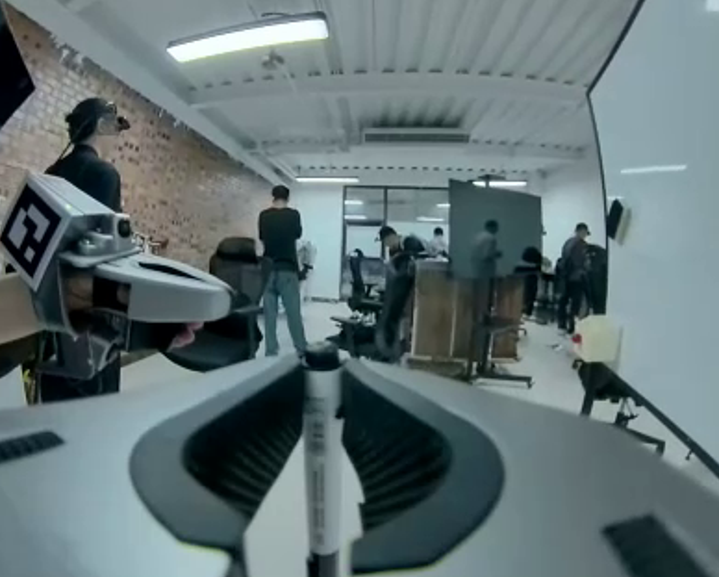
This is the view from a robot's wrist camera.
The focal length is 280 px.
**Which lies at a shorter distance from the camera: point <271, 145> or point <293, 308>?**
Point <293, 308>.

**Please tell me the depth of point <488, 166> as seen from the camera.**
4.51m.

**Order point <206, 399> and point <340, 294> by distance to the camera: which is closest?**
Point <206, 399>.

**Judging by depth only, is point <579, 262> nearer to the viewer than point <508, 357>?**
No.

**How far do you reckon point <579, 262> is from point <508, 357>?**
1.85m.

**How far is point <293, 308> from point <340, 294>?**
2.33m.

